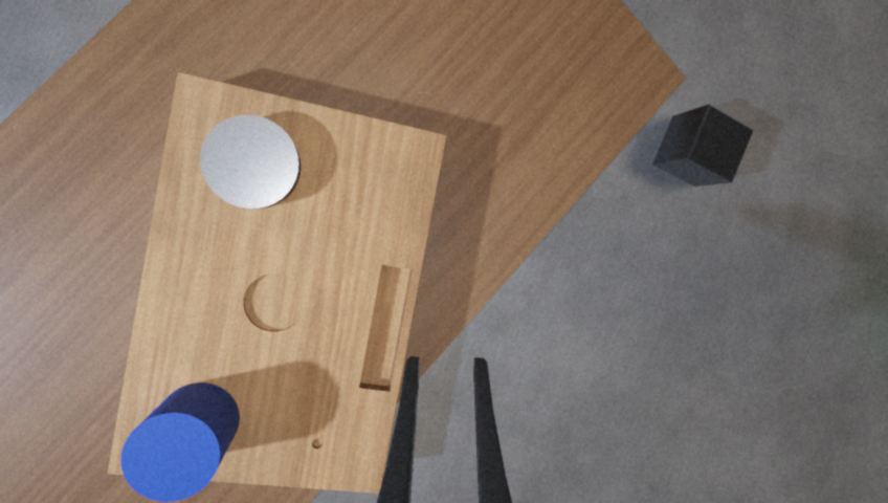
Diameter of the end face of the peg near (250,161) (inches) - 2 inches
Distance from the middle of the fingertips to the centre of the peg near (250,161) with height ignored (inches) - 4 inches
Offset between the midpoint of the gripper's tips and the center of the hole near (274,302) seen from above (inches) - 3 inches
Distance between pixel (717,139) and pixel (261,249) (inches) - 11 inches
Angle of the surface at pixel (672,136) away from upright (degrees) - 0°
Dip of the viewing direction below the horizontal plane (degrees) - 78°
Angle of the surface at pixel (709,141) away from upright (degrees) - 90°
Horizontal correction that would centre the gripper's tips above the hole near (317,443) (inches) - 4 inches
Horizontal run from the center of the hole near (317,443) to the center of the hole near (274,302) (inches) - 3 inches
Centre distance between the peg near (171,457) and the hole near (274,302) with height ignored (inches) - 3 inches
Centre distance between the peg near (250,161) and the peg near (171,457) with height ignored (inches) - 6 inches
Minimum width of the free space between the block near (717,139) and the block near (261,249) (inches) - 6 inches
